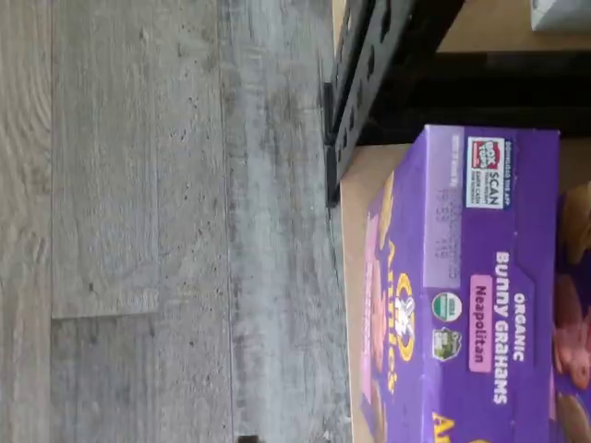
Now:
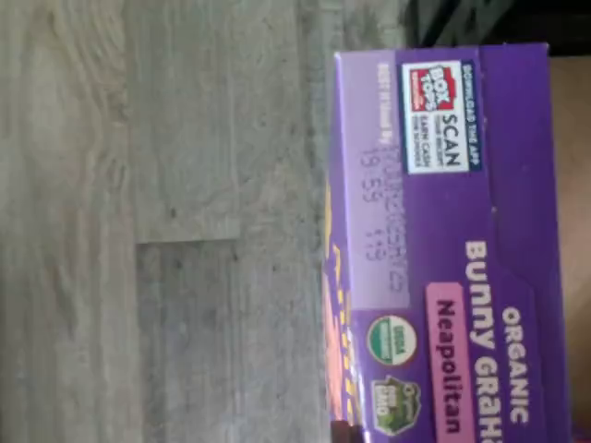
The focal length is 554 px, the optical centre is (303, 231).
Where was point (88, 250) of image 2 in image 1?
[2, 324]
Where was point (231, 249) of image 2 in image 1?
[148, 323]
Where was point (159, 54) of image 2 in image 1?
[84, 131]
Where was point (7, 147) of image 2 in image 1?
out of view
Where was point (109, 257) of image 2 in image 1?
[23, 332]
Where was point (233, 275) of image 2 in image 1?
[149, 350]
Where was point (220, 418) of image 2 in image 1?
out of view
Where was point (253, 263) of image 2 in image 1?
[170, 337]
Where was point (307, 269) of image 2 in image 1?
[226, 344]
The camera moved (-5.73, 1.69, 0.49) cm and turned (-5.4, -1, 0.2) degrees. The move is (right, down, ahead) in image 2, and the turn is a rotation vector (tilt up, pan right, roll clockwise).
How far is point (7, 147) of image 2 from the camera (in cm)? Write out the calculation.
Same point in image 1: out of view, so can't triangulate
Depth by eye ≈ 45.4 cm
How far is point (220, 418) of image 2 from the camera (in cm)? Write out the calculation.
Same point in image 1: out of view, so can't triangulate
Depth by eye ≈ 44.4 cm
